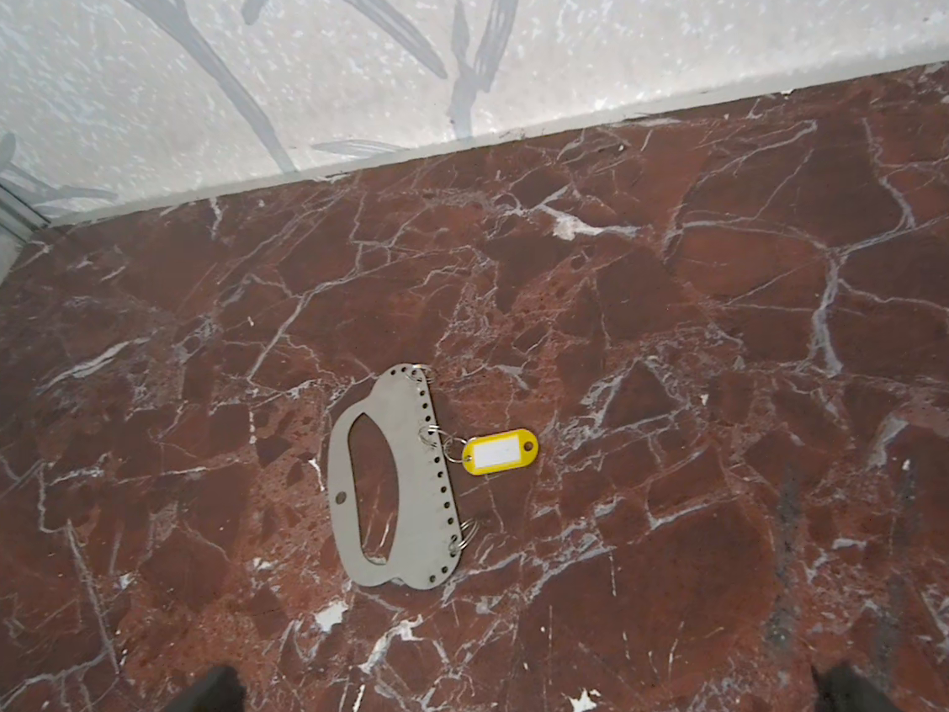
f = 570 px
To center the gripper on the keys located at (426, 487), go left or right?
Looks like left.
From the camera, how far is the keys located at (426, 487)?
I'd estimate 360 mm.
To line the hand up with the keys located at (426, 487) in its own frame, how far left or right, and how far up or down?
It's 57 mm to the left and 139 mm down.
